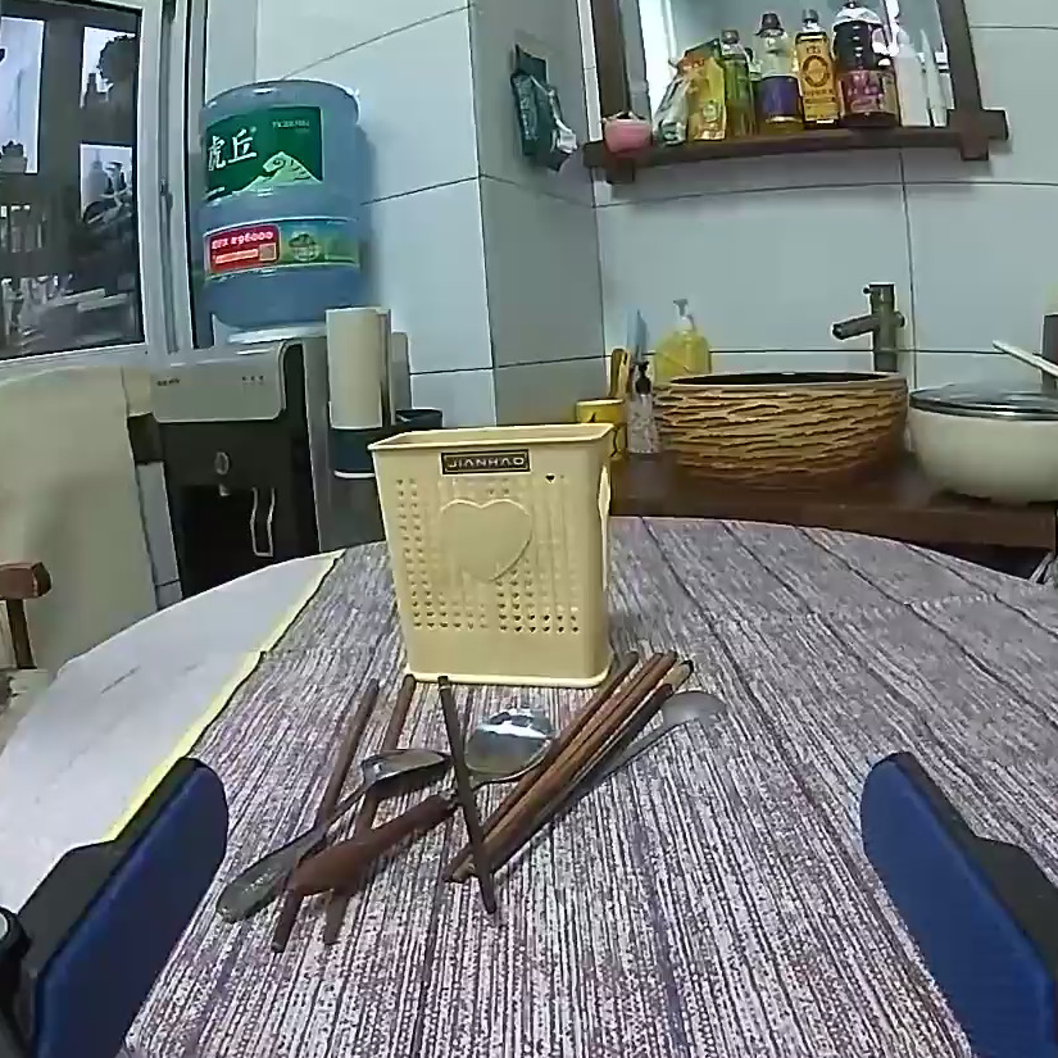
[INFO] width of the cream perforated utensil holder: 135 mm
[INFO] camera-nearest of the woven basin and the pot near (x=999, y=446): the pot
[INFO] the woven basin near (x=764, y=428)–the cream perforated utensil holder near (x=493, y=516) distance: 614 mm
